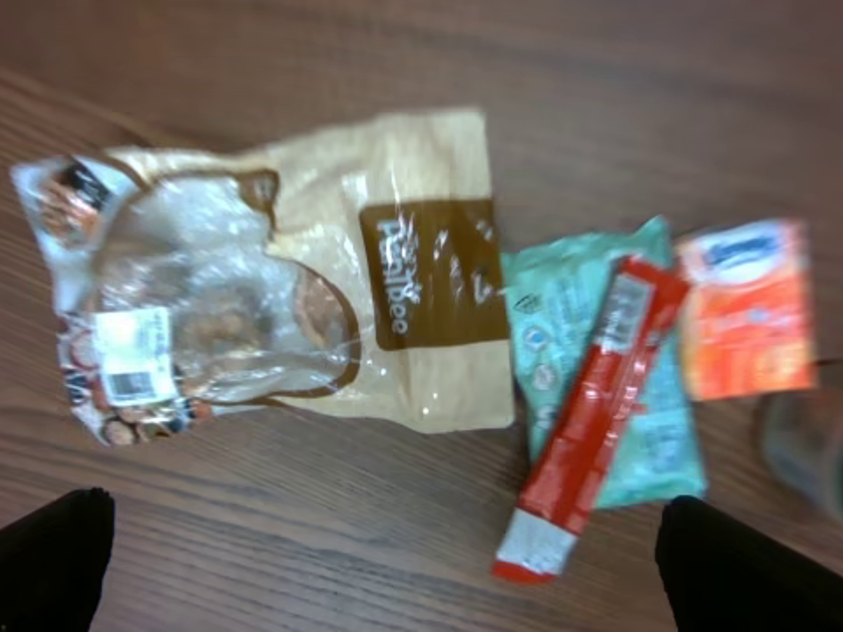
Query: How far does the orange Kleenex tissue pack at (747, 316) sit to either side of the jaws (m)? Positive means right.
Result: 0.156
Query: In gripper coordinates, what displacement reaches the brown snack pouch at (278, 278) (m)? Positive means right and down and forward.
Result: (-0.054, 0.028, 0.186)
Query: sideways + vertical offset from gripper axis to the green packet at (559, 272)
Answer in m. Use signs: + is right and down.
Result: (0.078, 0.021)
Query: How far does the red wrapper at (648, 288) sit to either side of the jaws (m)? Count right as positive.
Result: 0.113
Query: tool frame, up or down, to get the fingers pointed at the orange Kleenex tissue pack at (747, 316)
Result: down
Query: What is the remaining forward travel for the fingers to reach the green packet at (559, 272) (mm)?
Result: 177
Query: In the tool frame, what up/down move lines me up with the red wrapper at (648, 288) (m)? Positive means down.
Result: 0.022
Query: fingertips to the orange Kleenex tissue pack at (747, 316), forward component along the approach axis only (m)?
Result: 0.155
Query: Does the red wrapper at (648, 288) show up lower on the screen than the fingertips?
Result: no
